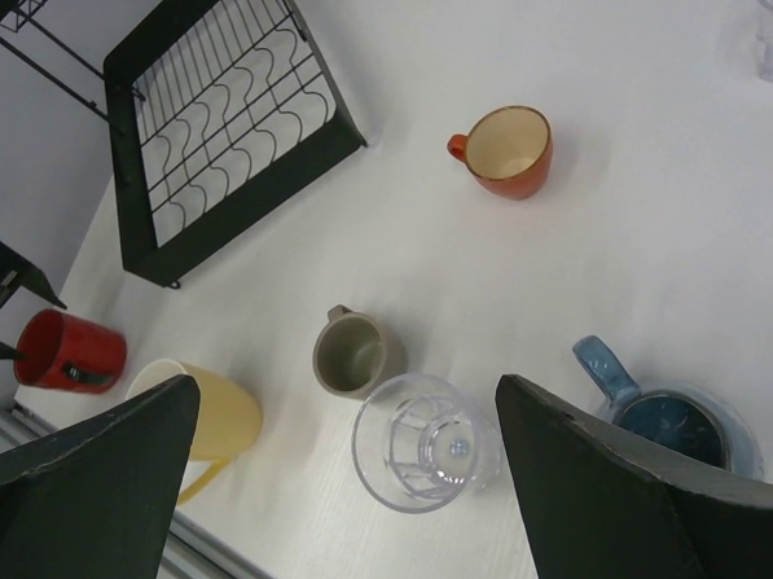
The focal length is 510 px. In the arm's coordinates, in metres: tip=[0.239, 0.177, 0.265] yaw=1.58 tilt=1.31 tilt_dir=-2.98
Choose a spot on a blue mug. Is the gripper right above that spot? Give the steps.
Blue mug: at (679, 417)
Spot straight below the gripper: (526, 467)
Error right in the image ≈ 0.094 m
Error up in the image ≈ 0.013 m
Image right, in the arm's axes = (cos(yaw), sin(yaw)) = (cos(1.58), sin(1.58)) = (-0.009, 1.000)
Image up, in the arm's axes = (-sin(yaw), cos(yaw)) = (-1.000, -0.009)
Move = error right * image right + error up * image up = 0.094 * (-0.009, 1.000) + 0.013 * (-1.000, -0.009) = (-0.014, 0.094) m
Goal = tip + move = (0.239, 0.177) + (-0.014, 0.094) = (0.225, 0.271) m
Distance to move = sqrt((-0.014)^2 + 0.094^2) = 0.095 m
Lined up (within 0.02 m)? 0.095 >= 0.02, so no
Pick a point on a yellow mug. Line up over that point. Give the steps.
Yellow mug: at (231, 420)
Spot straight below the gripper: (526, 467)
Error right in the image ≈ -0.232 m
Error up in the image ≈ 0.048 m
Image right, in the arm's axes = (cos(yaw), sin(yaw)) = (cos(1.58), sin(1.58)) = (-0.009, 1.000)
Image up, in the arm's axes = (-sin(yaw), cos(yaw)) = (-1.000, -0.009)
Move = error right * image right + error up * image up = -0.232 * (-0.009, 1.000) + 0.048 * (-1.000, -0.009) = (-0.046, -0.232) m
Goal = tip + move = (0.239, 0.177) + (-0.046, -0.232) = (0.193, -0.055) m
Distance to move = sqrt((-0.046)^2 + (-0.232)^2) = 0.237 m
Lined up before the move (within 0.02 m)? 0.237 >= 0.02, so no
